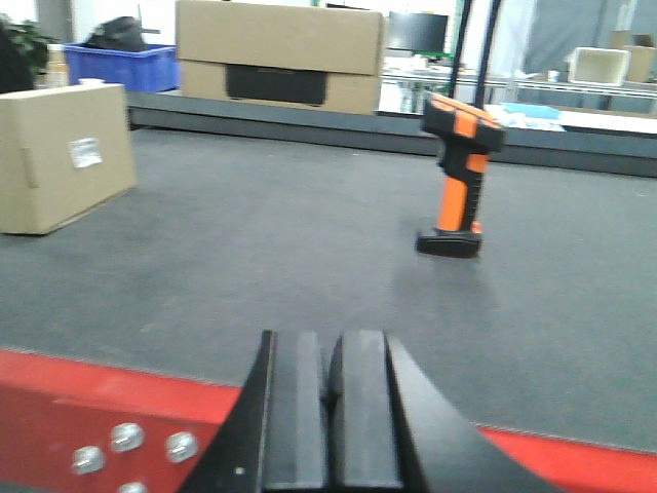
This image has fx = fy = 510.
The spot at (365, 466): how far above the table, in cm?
Roughly 17.0 cm
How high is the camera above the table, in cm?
Roughly 23.2 cm
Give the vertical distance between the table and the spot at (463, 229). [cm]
Roughly 3.4 cm
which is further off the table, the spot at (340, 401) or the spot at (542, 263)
The spot at (340, 401)
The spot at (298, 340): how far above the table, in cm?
Roughly 17.1 cm
